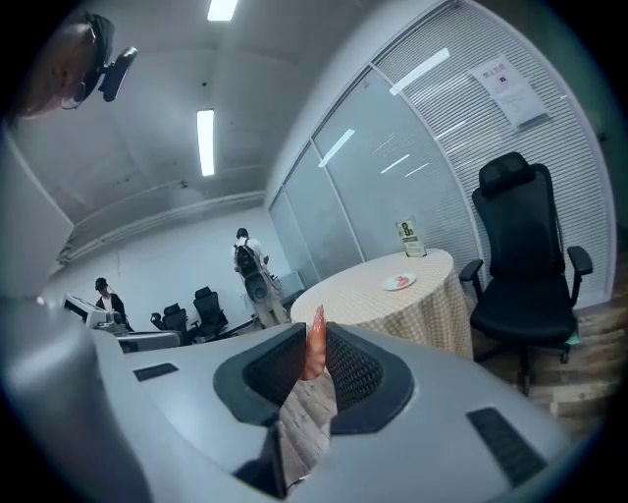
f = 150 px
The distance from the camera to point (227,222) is 3.00 meters.
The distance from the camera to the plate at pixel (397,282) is 0.60 meters.
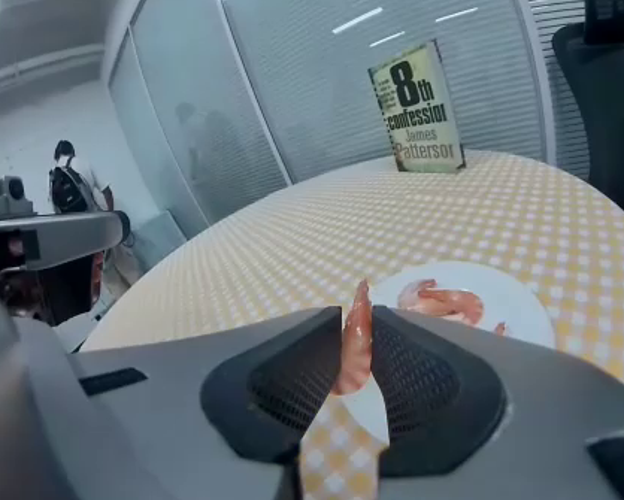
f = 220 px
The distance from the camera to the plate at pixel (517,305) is 0.12 meters.
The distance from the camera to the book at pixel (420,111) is 0.33 meters.
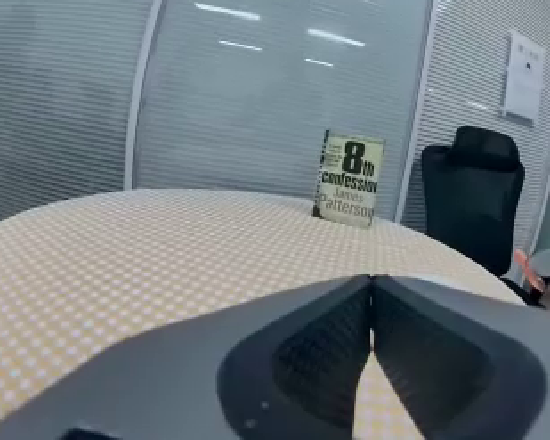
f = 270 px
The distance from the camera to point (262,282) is 0.46 meters.
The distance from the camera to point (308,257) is 0.55 meters.
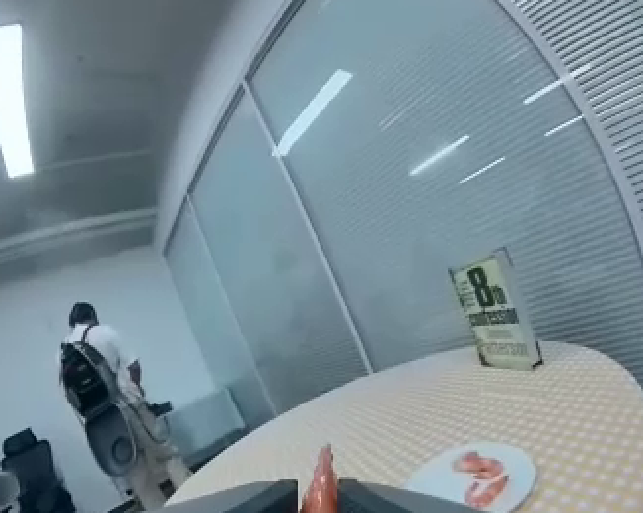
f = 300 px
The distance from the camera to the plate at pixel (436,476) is 0.30 meters.
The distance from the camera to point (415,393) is 0.66 meters.
